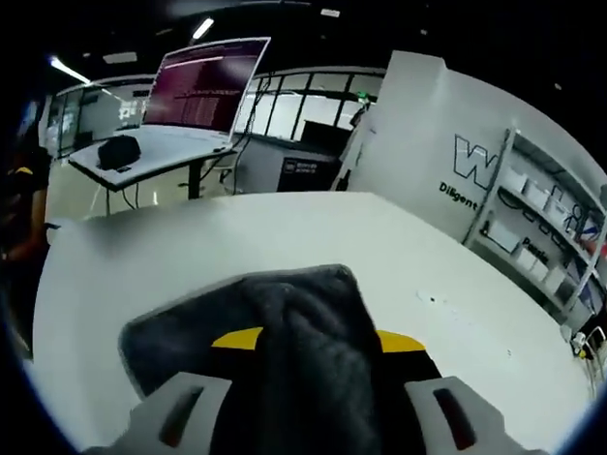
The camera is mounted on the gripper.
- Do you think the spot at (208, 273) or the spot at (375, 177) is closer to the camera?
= spot at (208, 273)
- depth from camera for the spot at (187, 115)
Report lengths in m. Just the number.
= 0.35
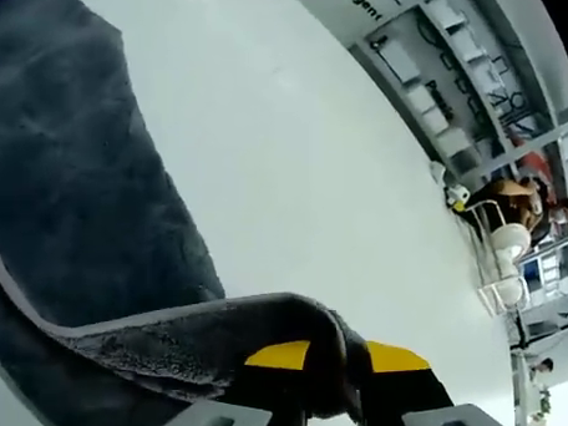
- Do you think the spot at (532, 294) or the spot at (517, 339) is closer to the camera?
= spot at (517, 339)
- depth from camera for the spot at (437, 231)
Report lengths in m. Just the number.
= 0.58
